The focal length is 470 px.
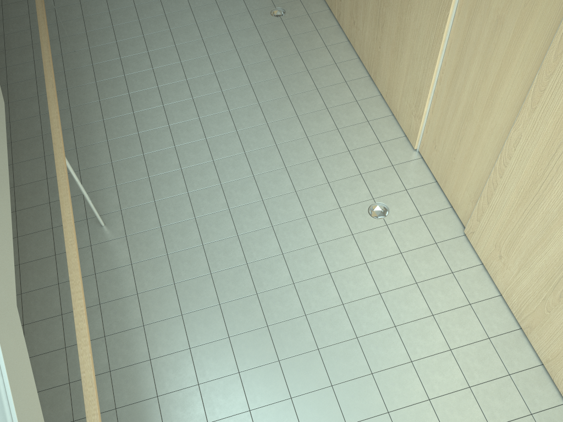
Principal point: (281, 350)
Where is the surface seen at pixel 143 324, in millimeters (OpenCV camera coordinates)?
(-1132, -216, 3839)

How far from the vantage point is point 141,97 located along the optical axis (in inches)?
199

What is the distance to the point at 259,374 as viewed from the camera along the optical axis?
11.8ft

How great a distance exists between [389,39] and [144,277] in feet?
10.4

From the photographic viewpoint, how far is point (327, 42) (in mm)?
5293

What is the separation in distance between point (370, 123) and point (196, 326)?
9.09ft

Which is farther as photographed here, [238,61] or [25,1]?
[25,1]

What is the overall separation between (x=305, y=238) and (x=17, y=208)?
277 centimetres

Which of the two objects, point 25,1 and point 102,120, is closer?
point 102,120

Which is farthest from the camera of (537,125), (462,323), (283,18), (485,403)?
(283,18)

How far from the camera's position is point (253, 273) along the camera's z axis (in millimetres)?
4000

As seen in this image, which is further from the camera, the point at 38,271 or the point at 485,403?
the point at 38,271

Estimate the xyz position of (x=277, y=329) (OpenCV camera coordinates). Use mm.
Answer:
(-29, -172, 3760)

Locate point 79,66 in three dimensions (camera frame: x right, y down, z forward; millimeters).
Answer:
(-2303, -3246, 5325)

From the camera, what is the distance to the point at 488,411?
3390 mm

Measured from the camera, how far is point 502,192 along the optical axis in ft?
11.1

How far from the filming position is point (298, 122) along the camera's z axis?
4.76 metres

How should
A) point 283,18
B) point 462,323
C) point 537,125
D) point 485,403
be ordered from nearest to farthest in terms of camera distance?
point 537,125 → point 485,403 → point 462,323 → point 283,18

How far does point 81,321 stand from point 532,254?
306 centimetres

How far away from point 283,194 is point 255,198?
0.89 ft

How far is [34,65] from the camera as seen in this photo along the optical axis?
5371 millimetres

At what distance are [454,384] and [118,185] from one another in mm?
3557

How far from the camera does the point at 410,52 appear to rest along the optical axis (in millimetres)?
4068
